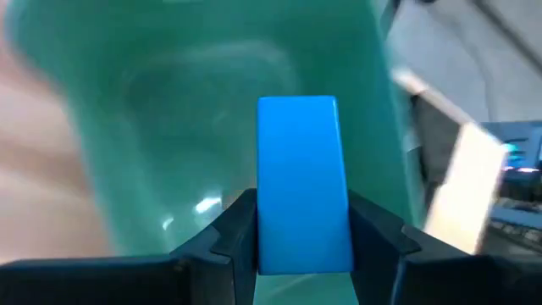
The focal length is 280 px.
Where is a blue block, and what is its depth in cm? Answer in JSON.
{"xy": [303, 225], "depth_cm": 8.5}
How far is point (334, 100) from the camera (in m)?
0.10
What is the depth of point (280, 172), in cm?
9.1
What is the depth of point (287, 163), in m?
0.09
